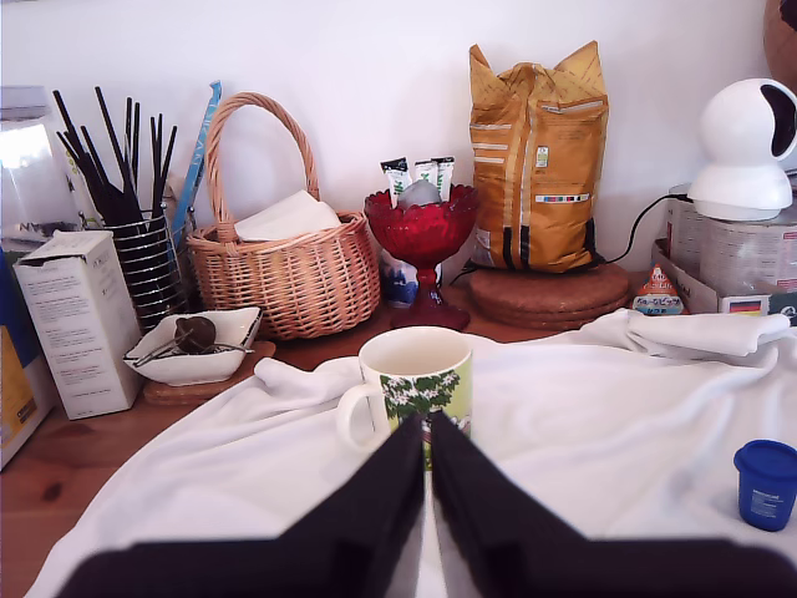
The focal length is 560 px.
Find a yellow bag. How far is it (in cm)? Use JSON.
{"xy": [538, 156], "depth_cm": 65.4}
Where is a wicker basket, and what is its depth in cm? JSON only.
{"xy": [285, 262], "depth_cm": 60.2}
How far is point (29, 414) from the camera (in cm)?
50.7
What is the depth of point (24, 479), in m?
0.454
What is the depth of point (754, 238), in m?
0.547
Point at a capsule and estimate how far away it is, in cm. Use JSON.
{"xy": [766, 482], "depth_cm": 32.2}
